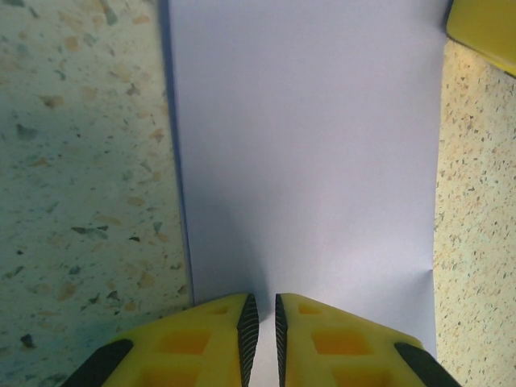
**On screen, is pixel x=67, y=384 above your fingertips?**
No.

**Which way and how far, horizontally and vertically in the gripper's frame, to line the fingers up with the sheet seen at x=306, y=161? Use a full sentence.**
To center the sheet seen at x=306, y=161 on the tool axis, the gripper moves 13 millimetres to the right and 39 millimetres up.

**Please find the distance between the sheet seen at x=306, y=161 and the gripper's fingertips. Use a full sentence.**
The straight-line distance between the gripper tips and the sheet seen at x=306, y=161 is 45 millimetres.

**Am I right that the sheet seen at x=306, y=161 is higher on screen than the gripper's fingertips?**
Yes.

